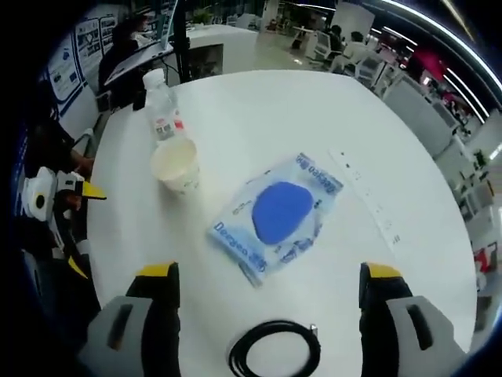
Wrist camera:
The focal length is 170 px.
**Question:** After mirroring the image horizontally, which of the two has the smaller x coordinate, the paper cup or the wipes pack?
**Answer:** The wipes pack.

**Question:** Turning the camera which way, right or left, would succeed in moving the bottle near column 161, row 101 toward the centre of the frame?
**Answer:** Left.

**Question:** When the wrist drifts left in the image from above the wipes pack, is it going toward or away from the paper cup?
**Answer:** Toward.

